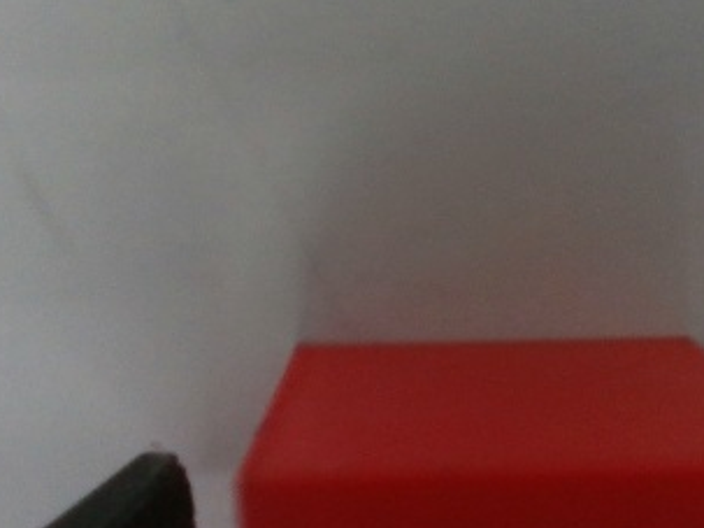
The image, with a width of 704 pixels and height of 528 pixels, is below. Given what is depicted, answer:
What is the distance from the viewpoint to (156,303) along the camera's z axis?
5.24 inches

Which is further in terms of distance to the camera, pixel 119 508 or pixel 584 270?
pixel 584 270

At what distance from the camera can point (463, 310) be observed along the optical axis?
0.13 metres

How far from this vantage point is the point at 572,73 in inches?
4.99

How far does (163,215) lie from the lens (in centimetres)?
13.1

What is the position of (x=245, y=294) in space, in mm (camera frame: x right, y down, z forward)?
(-13, 4, 133)

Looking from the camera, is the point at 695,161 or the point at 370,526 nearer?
the point at 370,526

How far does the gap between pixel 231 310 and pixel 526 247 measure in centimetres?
3.8

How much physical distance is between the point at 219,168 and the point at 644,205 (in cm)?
5.3

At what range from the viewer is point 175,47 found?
12.8 centimetres

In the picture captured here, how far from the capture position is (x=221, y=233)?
13.1 cm

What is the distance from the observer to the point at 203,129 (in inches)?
5.09

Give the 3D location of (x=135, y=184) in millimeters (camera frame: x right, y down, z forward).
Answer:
(-26, -10, 131)

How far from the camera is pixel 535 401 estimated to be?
4.31 inches

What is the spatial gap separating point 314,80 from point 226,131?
0.01m

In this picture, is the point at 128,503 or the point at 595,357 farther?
the point at 595,357

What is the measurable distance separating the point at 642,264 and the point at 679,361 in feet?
0.04

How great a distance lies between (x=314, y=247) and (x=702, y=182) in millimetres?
49

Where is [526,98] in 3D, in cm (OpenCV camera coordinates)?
(2.1, -2.0, 12.7)

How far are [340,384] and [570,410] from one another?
2.6 centimetres

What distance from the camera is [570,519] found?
9.1 centimetres
